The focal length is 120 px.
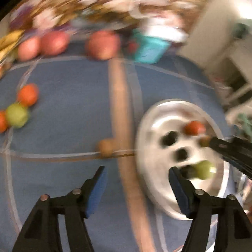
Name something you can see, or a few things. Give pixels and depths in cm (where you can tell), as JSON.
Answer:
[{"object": "green fruit", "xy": [17, 115]}, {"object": "brown kiwi", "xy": [106, 146], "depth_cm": 15.7}]

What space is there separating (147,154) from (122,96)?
0.376ft

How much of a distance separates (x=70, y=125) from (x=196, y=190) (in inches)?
7.13

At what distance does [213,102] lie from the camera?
360 mm

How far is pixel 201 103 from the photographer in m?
0.32

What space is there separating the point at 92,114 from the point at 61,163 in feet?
0.30

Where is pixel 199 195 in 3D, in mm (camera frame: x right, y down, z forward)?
(49, 46, 59)

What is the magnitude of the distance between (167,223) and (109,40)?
0.38 m

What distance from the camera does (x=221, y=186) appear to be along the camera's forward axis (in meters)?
0.17

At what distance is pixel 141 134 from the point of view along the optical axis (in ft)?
0.55

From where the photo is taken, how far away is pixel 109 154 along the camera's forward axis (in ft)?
0.53

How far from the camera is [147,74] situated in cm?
27.8

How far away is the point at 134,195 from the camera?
0.16m

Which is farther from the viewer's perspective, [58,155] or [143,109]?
[143,109]

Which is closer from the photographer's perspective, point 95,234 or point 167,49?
point 95,234

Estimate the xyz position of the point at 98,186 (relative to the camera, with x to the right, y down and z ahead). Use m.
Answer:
(-0.023, 0.047, 0.084)

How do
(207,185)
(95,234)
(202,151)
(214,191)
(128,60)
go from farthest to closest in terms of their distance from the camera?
(128,60) → (202,151) → (207,185) → (214,191) → (95,234)

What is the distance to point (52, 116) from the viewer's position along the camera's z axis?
16.9 centimetres
